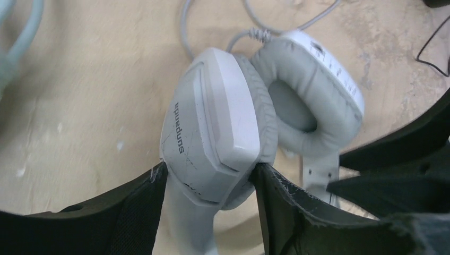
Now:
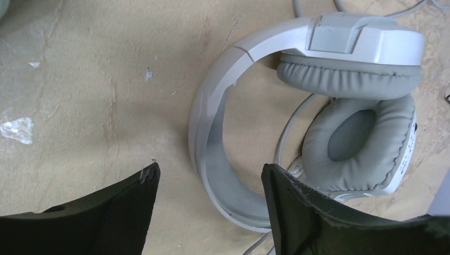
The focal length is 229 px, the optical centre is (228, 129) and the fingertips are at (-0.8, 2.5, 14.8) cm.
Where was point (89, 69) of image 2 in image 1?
[67, 159]
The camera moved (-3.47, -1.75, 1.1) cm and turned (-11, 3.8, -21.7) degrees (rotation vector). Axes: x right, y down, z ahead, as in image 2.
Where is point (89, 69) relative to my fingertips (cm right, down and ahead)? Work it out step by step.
Same point in image 1: (67, 159)
Lens distortion: small
Without the rotation = (67, 159) rotated by (11, -3.8, 21.7) degrees = (49, 47)
Shift in x = 49 - 89 = -40 px
Pixels from centre = 49 - 228 = -179 px
Depth = (focal length × move right - pixels from centre × move ahead) / shift = (229 × (-3.47) - (-179) × 1.1) / (-40) = (-794.63 - (-196.9)) / (-40) = -597.73 / (-40) = 14.9 cm
Right of the camera ≈ -9.2 cm
Down from the camera ≈ -4.0 cm
From the fingertips = (right, down, depth) - fingertips = (-9.2, -4.0, 14.9) - (-0.8, 2.5, 14.8) = (-8.4, -6.5, 0.1) cm
Is that point where the fingertips would close? no
